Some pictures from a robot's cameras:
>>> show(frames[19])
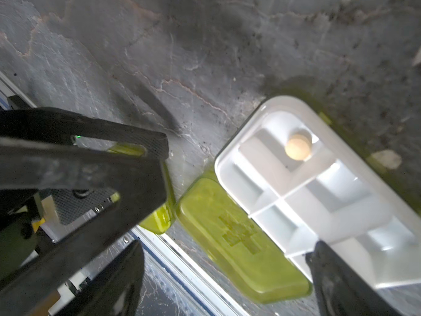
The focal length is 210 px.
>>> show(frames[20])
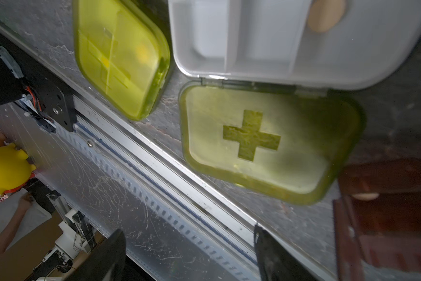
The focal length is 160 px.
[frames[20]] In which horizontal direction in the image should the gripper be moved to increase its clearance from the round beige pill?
left

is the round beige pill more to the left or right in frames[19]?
right

